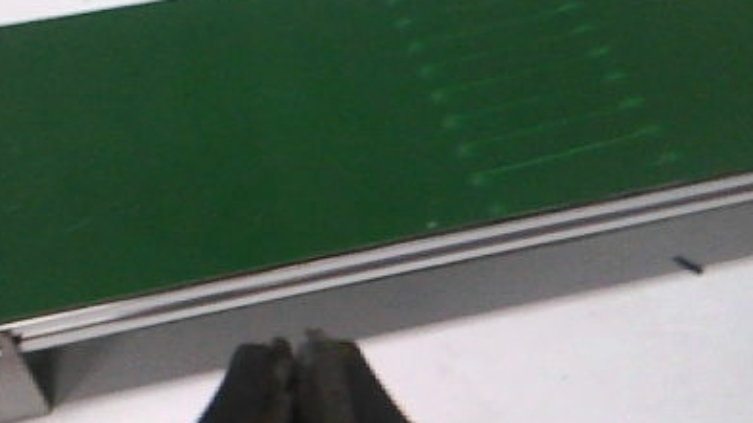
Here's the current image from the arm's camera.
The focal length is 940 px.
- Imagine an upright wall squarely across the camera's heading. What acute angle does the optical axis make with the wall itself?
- 35 degrees
